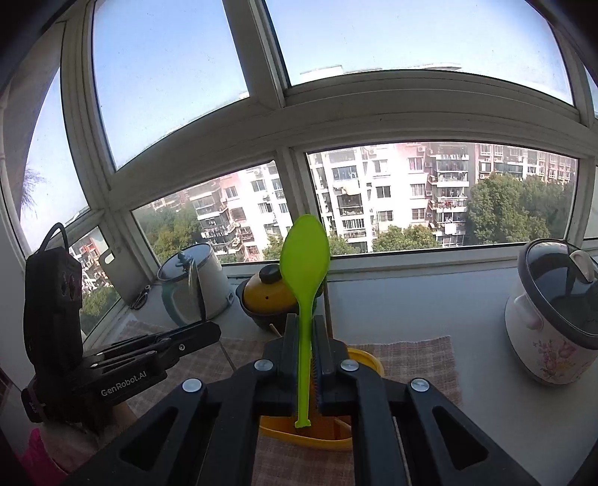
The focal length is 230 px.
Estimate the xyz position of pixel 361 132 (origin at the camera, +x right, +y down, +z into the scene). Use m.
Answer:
(0.111, -0.236, 0.367)

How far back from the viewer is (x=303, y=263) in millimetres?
125

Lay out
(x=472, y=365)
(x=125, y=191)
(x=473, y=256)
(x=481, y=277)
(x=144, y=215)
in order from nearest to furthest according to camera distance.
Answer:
(x=472, y=365) → (x=481, y=277) → (x=473, y=256) → (x=125, y=191) → (x=144, y=215)

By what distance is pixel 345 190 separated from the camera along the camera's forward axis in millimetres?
503

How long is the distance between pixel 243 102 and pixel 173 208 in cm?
42.7

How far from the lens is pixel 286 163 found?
445 millimetres

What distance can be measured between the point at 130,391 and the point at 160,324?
0.613 metres

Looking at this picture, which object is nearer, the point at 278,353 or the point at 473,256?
the point at 278,353

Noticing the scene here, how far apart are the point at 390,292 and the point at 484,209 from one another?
0.333 m

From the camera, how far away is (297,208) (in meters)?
0.510

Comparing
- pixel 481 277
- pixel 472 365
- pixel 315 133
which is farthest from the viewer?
pixel 481 277

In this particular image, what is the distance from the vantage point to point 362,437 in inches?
1.82

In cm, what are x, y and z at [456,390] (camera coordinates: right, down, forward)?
(24.0, 20.3, 25.5)

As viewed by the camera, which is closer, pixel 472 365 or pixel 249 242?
pixel 472 365

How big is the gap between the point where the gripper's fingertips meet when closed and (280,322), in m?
0.318

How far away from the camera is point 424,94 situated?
0.284 m

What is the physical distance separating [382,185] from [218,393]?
50.8 cm

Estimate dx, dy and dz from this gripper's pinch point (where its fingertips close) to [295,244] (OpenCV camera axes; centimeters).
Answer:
(-0.5, -4.6, 0.0)

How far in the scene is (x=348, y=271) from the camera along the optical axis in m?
0.583

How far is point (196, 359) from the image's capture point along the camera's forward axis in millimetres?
444

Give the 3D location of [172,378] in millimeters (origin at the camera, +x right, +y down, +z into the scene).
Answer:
(-288, 263, 406)

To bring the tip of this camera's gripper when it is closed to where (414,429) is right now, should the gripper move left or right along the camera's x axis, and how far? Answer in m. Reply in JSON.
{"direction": "right", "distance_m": 0.034}

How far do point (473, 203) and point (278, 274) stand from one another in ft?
1.620

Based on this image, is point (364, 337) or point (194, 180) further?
point (194, 180)

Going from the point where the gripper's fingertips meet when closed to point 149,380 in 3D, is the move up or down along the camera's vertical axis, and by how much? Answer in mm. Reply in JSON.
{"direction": "down", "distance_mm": 29}

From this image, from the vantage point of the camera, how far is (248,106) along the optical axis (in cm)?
37.9

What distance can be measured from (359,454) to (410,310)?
0.446m
